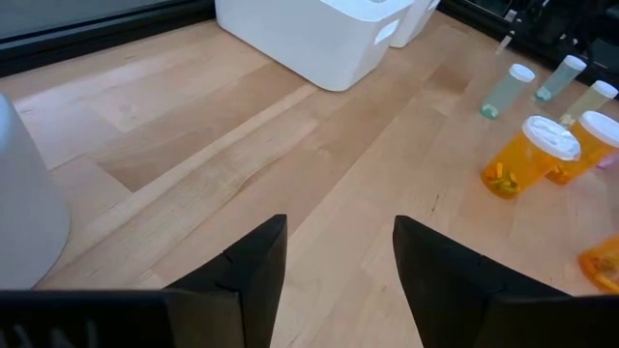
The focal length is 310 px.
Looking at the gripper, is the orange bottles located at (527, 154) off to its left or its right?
right
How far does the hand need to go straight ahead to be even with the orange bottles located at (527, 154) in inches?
approximately 6 inches
